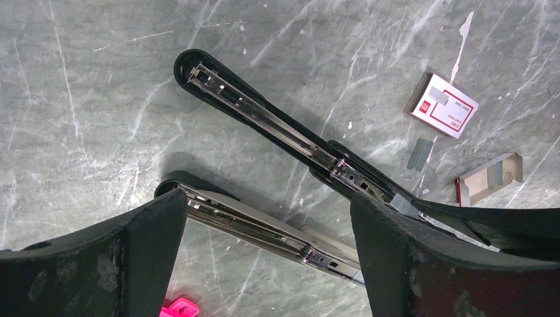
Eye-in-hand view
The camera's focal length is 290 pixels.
<question>distance the spot at (151, 35) and the spot at (347, 115)
Give it in cm. Roughly is fine. Answer in JSON.</question>
<answer>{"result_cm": 16}</answer>
<question>distance the spot at (250, 164) and the spot at (293, 43)
Give it in cm. Roughly is fine. Answer in JSON.</question>
<answer>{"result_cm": 10}</answer>
<question>distance the spot at (252, 177) and the spot at (310, 148)
Give it in cm. Roughly is fine. Answer in JSON.</question>
<answer>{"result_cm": 6}</answer>
<question>How far from the camera would you say the spot at (347, 115) is (cm)? Roughly is fine. Answer in JSON.</question>
<answer>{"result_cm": 25}</answer>
<question>Let me know whether the spot at (151, 35) is farther from the camera than 46 centimeters. Answer in JSON.</question>
<answer>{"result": false}</answer>
